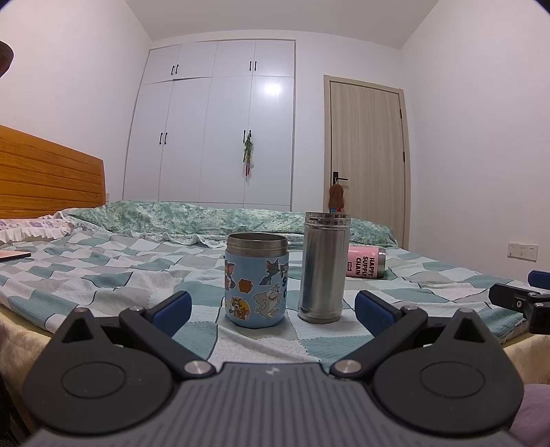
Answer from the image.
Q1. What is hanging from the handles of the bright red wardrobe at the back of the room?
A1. The wardrobe is white, not red; a thin greenish ornament hangs there.

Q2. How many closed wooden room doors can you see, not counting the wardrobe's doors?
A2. One

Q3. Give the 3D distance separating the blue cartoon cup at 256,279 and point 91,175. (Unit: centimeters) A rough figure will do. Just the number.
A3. 213

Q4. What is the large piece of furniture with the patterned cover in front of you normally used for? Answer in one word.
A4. Sleeping

